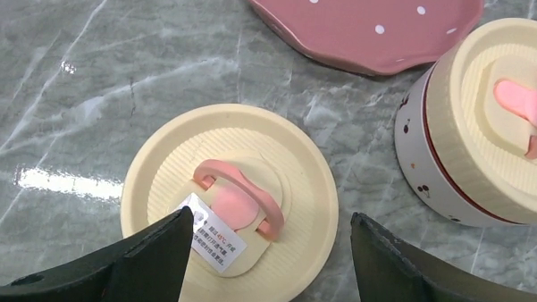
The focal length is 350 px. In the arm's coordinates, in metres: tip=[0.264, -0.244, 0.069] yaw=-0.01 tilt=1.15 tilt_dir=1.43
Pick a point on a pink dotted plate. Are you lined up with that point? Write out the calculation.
Pink dotted plate: at (370, 18)
Spot straight below the gripper: (254, 228)
Gap right in the picture ≈ 0.078 m
Gap up in the picture ≈ 0.149 m
Picture right, in the arm's axes = (cos(yaw), sin(yaw)) = (cos(-0.01), sin(-0.01)) = (1.000, -0.010)
Picture up, in the arm's axes = (-sin(yaw), cos(yaw)) = (0.010, 1.000)
Move = gap right × picture right + gap up × picture up = 0.078 × (1.000, -0.010) + 0.149 × (0.010, 1.000) = (0.079, 0.148) m
Target = tip + move = (0.264, -0.244) + (0.079, 0.148) = (0.343, -0.096) m
Length of the move = √(0.079² + 0.148²) = 0.168 m
Lined up (within 0.02 m)? 0.168 ≥ 0.02, so no
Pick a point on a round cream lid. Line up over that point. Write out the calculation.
Round cream lid: at (491, 110)
Spot straight below the gripper: (254, 228)
Gap right in the picture ≈ 0.113 m
Gap up in the picture ≈ 0.059 m
Picture right, in the arm's axes = (cos(yaw), sin(yaw)) = (cos(-0.01), sin(-0.01)) = (1.000, -0.010)
Picture up, in the arm's axes = (-sin(yaw), cos(yaw)) = (0.010, 1.000)
Move = gap right × picture right + gap up × picture up = 0.113 × (1.000, -0.010) + 0.059 × (0.010, 1.000) = (0.114, 0.058) m
Target = tip + move = (0.264, -0.244) + (0.114, 0.058) = (0.378, -0.186) m
Length of the move = √(0.114² + 0.058²) = 0.128 m
Already lined up (within 0.02 m)? 0.128 ≥ 0.02, so no
